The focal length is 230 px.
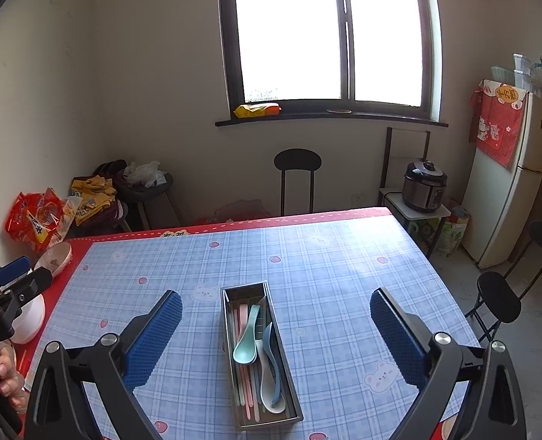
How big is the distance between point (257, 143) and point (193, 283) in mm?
960

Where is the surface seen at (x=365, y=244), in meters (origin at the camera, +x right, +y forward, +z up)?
(0.253, 0.584, -0.065)

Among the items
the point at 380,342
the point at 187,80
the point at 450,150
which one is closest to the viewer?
the point at 380,342

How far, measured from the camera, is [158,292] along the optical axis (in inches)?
19.48

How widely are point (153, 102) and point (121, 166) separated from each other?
41.5 cm

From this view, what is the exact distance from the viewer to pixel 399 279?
0.470 meters

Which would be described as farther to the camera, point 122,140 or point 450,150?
point 450,150

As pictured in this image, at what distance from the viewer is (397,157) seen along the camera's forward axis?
4.483ft

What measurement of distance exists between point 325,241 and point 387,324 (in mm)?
533

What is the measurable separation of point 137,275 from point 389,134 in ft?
4.933

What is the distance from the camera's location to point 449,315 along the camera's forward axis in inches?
14.07

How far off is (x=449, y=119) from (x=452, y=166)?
392 mm

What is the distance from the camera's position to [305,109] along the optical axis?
1293mm

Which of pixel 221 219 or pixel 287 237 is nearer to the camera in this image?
pixel 287 237

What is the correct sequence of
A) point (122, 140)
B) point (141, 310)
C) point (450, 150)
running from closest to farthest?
point (141, 310)
point (122, 140)
point (450, 150)

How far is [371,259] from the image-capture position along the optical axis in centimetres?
53.7

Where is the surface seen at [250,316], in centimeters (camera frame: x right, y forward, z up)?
(-3.9, 41.1, -18.1)

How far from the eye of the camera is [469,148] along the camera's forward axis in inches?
51.10

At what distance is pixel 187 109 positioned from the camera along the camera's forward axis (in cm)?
113.5

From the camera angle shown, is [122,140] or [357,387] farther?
[122,140]

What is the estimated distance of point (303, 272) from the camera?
527 mm

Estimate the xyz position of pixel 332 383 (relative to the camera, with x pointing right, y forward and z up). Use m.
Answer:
(0.101, 0.305, -0.269)

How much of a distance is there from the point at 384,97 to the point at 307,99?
1.845 feet
